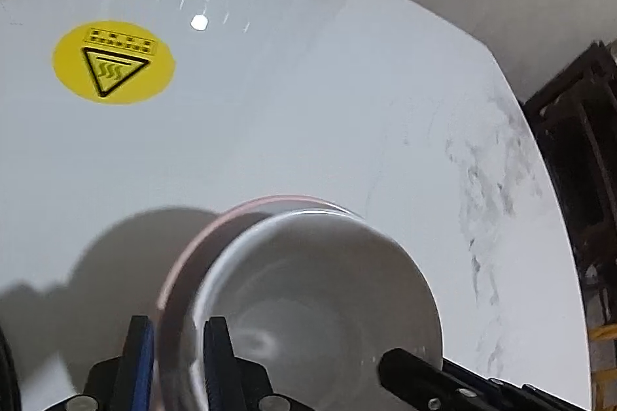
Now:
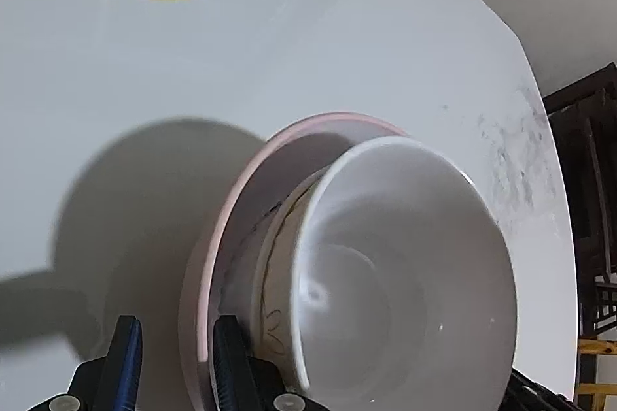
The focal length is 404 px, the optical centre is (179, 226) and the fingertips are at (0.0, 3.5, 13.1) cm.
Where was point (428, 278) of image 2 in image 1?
[360, 316]
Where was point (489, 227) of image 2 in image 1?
[402, 268]
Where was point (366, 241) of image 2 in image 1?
[300, 291]
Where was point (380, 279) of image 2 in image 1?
[318, 322]
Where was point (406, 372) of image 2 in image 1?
[351, 401]
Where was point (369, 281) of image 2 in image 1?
[309, 324]
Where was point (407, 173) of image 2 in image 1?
[318, 234]
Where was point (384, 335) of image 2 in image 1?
[325, 370]
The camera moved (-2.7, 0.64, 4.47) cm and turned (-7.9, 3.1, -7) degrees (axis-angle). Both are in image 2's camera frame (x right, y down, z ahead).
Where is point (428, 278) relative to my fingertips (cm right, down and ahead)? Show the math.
Match in image 1: (360, 316)
Lens distortion: too large to triangulate
Estimated depth ≈ 14.6 cm
Right of the camera ≈ 10.5 cm
Down from the camera ≈ 2.2 cm
Offset = (right, down, depth) - fingertips = (10.5, 2.2, 14.6) - (0.0, 3.5, 13.1) = (10.5, -1.3, 1.5) cm
Between the fingers? no
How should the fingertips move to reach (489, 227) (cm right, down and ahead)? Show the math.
Match in image 1: (402, 268)
Lens distortion: too large to triangulate
Estimated depth ≈ 12.6 cm
Right of the camera ≈ 12.4 cm
Down from the camera ≈ 0.0 cm
Offset = (right, down, depth) - fingertips = (12.4, 0.0, 12.6) - (0.0, 3.5, 13.1) = (12.4, -3.5, -0.5) cm
Between the fingers? no
